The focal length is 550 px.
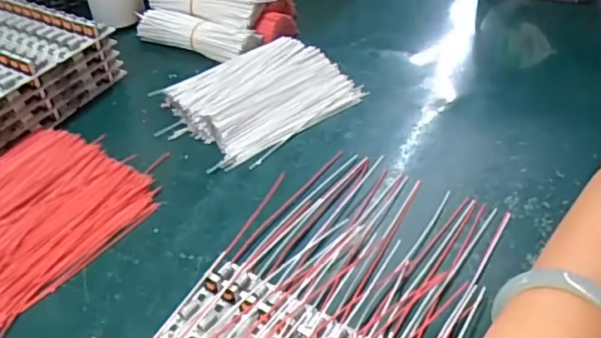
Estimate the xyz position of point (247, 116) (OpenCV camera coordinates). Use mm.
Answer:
(-48, -46, 486)

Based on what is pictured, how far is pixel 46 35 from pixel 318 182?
0.983 ft

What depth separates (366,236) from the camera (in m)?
0.396

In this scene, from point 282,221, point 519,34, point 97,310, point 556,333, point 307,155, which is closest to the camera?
point 556,333

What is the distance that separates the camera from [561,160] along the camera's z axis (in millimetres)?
441

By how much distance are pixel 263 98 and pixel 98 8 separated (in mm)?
283

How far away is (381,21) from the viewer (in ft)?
2.019

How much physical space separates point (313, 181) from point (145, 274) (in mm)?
148

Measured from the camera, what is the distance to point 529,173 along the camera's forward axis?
1.419 ft

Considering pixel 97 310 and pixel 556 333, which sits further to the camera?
pixel 97 310

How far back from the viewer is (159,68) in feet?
1.890

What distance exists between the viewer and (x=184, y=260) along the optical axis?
1.256 ft

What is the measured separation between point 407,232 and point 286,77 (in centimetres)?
20.6

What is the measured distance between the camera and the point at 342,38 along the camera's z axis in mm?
598

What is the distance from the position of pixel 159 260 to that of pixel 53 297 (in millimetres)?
73

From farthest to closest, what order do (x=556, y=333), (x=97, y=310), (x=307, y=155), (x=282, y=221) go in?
(x=307, y=155) > (x=282, y=221) > (x=97, y=310) > (x=556, y=333)

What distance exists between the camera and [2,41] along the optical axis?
0.507 meters

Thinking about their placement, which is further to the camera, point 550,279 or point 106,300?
point 106,300

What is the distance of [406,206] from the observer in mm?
415

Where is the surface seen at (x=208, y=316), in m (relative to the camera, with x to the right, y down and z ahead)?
(-0.057, 0.092, 0.336)

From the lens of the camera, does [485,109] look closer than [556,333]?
No

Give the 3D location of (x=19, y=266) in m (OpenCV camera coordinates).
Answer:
(-0.195, 0.068, 0.369)

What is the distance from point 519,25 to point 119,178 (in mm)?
499
